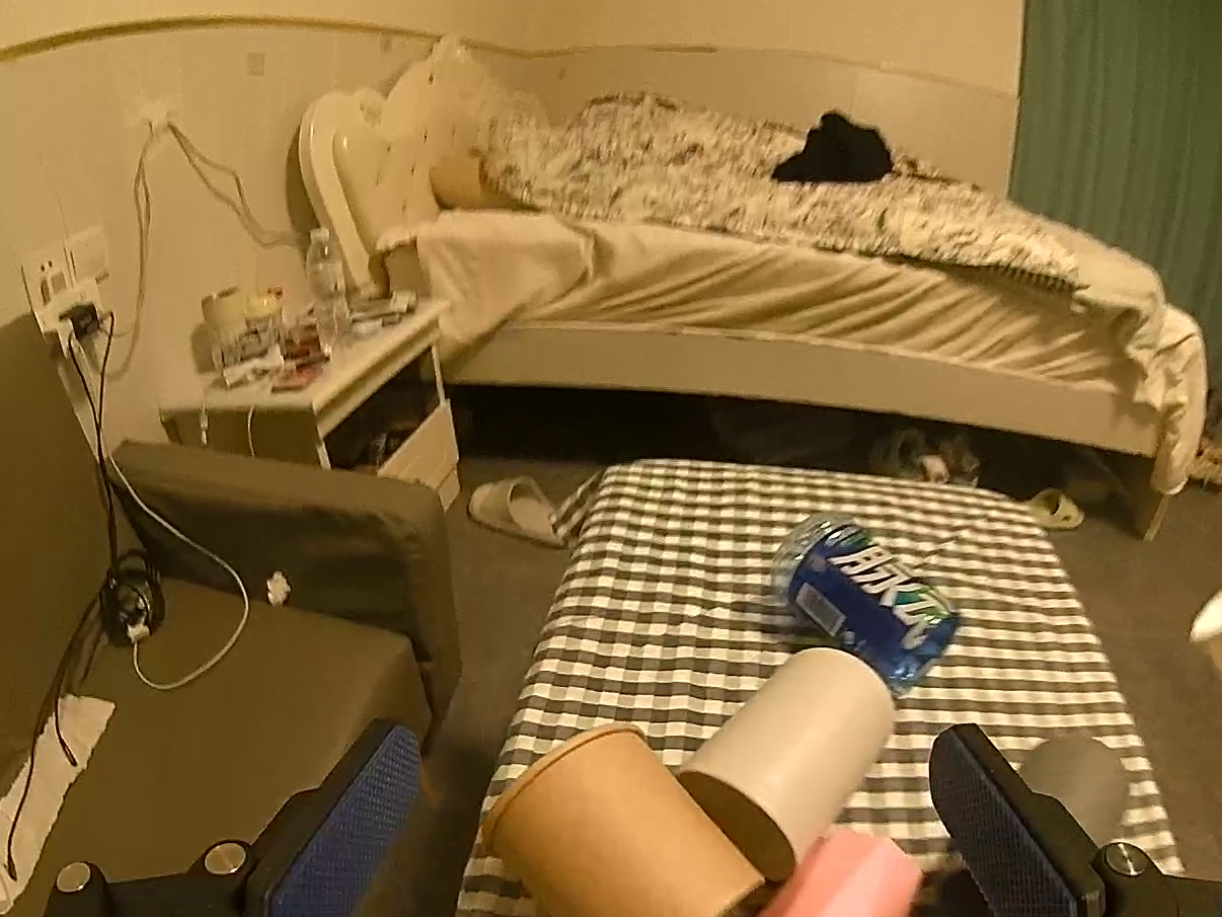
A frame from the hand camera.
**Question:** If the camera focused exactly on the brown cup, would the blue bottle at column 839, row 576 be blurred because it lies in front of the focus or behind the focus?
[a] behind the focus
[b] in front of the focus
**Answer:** a

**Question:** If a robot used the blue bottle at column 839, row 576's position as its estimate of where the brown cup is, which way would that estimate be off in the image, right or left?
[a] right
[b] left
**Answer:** a

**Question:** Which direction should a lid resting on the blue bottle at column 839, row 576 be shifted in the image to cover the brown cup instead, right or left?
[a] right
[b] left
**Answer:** b

